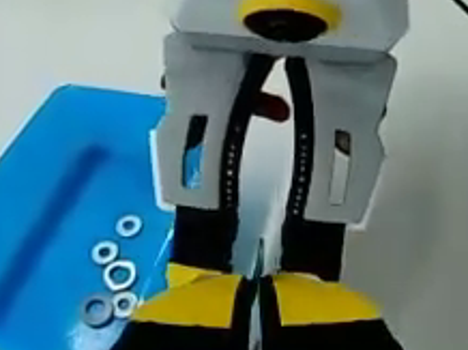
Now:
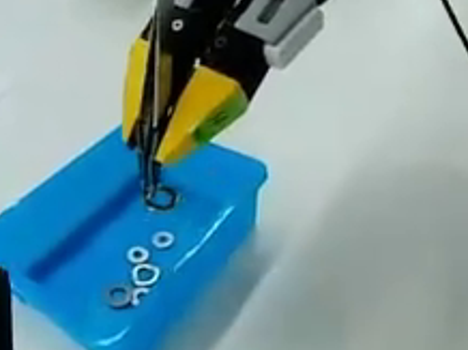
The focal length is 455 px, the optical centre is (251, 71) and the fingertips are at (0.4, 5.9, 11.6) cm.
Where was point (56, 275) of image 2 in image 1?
[18, 303]
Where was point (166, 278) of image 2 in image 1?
[145, 273]
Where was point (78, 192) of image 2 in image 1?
[22, 186]
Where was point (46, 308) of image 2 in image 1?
out of view
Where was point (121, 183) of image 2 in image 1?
[65, 163]
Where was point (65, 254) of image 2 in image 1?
[23, 271]
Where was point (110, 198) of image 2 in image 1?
[59, 185]
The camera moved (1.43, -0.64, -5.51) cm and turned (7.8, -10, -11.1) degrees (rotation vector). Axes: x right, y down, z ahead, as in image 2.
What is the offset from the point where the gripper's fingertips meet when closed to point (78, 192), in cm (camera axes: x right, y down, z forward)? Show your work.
In image 1: (22, 186)
Lens distortion: too large to triangulate
Depth ~ 30.2 cm
Right of the camera ~ -12.5 cm
Down from the camera ~ 8.7 cm
From the fingertips = (right, down, depth) - fingertips = (-12.5, 8.7, 30.2) - (0.4, 5.9, 11.6) = (-12.9, 2.8, 18.6) cm
Between the fingers? no
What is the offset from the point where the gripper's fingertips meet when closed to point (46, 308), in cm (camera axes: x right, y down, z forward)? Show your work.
In image 1: out of view, so can't triangulate
Depth ~ 19.4 cm
Right of the camera ~ -10.6 cm
Down from the camera ~ 12.2 cm
From the fingertips = (right, down, depth) - fingertips = (-10.6, 12.2, 19.4) - (0.4, 5.9, 11.6) = (-11.0, 6.3, 7.8) cm
Between the fingers? no
